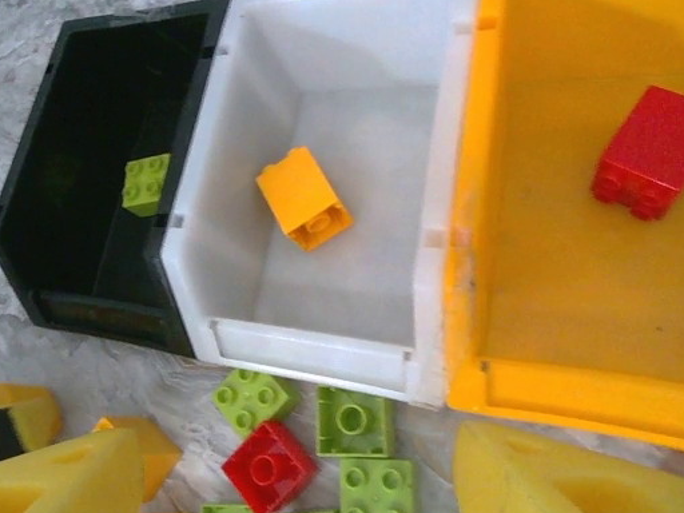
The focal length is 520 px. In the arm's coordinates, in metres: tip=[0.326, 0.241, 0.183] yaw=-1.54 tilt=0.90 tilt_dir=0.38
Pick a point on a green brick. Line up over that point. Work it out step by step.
Green brick: pixel (353, 420)
Spot straight below the gripper: (445, 456)
Error right in the image ≈ -0.036 m
Error up in the image ≈ 0.016 m
Image right, in the arm's axes = (cos(yaw), sin(yaw)) = (cos(-1.54), sin(-1.54)) = (0.031, -1.000)
Image up, in the arm's axes = (-sin(yaw), cos(yaw)) = (1.000, 0.031)
Move = error right × image right + error up × image up = -0.036 × (0.031, -1.000) + 0.016 × (1.000, 0.031) = (0.015, 0.036) m
Goal = tip + move = (0.326, 0.241) + (0.015, 0.036) = (0.341, 0.277) m
Distance to move = √(0.015² + 0.036²) = 0.039 m
Lined up to begin with (within 0.02 m)? 0.039 ≥ 0.02, so no
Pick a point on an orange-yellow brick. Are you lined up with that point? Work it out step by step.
Orange-yellow brick: pixel (306, 206)
Spot straight below the gripper: (445, 456)
Error right in the image ≈ -0.046 m
Error up in the image ≈ 0.117 m
Image right, in the arm's axes = (cos(yaw), sin(yaw)) = (cos(-1.54), sin(-1.54)) = (0.031, -1.000)
Image up, in the arm's axes = (-sin(yaw), cos(yaw)) = (1.000, 0.031)
Move = error right × image right + error up × image up = -0.046 × (0.031, -1.000) + 0.117 × (1.000, 0.031) = (0.116, 0.050) m
Goal = tip + move = (0.326, 0.241) + (0.116, 0.050) = (0.442, 0.291) m
Distance to move = √(0.116² + 0.050²) = 0.126 m
Lined up (within 0.02 m)? 0.126 ≥ 0.02, so no
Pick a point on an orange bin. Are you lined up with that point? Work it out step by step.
Orange bin: pixel (581, 305)
Spot straight below the gripper: (445, 456)
Error right in the image ≈ 0.067 m
Error up in the image ≈ 0.060 m
Image right, in the arm's axes = (cos(yaw), sin(yaw)) = (cos(-1.54), sin(-1.54)) = (0.031, -1.000)
Image up, in the arm's axes = (-sin(yaw), cos(yaw)) = (1.000, 0.031)
Move = error right × image right + error up × image up = 0.067 × (0.031, -1.000) + 0.060 × (1.000, 0.031) = (0.062, -0.065) m
Goal = tip + move = (0.326, 0.241) + (0.062, -0.065) = (0.388, 0.176) m
Distance to move = √(0.062² + (-0.065)²) = 0.090 m
Lined up (within 0.02 m)? 0.090 ≥ 0.02, so no
